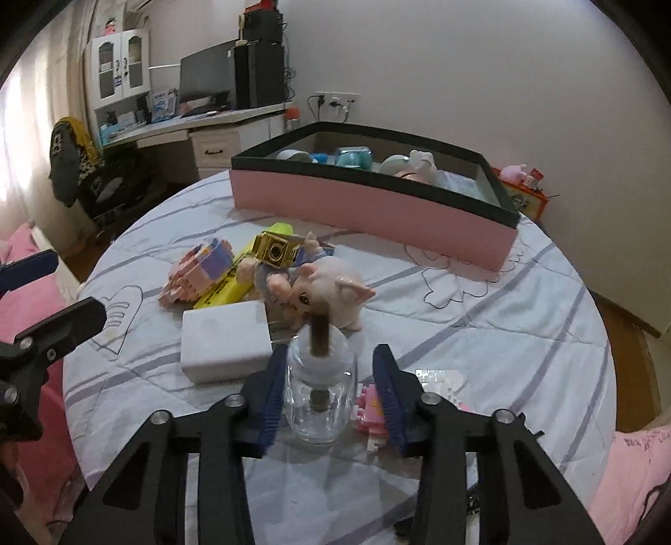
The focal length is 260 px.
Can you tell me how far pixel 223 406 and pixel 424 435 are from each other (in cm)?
6.2

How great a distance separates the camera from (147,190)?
56.16 inches

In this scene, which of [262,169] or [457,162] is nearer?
[262,169]

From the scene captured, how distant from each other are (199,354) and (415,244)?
0.185m

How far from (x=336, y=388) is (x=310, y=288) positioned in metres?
0.051

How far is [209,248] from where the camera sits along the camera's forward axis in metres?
0.150

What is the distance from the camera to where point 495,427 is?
0.190 ft

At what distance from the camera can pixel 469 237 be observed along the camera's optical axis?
189mm

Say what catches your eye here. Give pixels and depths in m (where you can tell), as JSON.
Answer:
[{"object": "gold box", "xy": [275, 250], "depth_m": 0.132}, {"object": "pink brick model", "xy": [197, 273], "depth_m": 0.143}, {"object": "yellow case", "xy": [232, 283], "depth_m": 0.157}, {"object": "pig figurine", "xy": [331, 289], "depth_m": 0.124}, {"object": "white block", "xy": [224, 340], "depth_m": 0.120}, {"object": "glass bottle", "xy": [319, 403]}]

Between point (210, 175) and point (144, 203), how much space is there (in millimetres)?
905

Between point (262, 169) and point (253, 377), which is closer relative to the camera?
point (253, 377)

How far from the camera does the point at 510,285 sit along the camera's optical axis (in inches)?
7.16

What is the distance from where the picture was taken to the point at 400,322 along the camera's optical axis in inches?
6.14

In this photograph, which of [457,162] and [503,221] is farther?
[457,162]

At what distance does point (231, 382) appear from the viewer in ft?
0.399

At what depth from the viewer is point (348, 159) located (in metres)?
0.249

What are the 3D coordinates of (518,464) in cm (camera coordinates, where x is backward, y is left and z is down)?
(-4.5, -5.3, 5.0)

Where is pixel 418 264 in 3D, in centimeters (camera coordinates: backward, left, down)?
(-19.6, -7.0, -1.8)
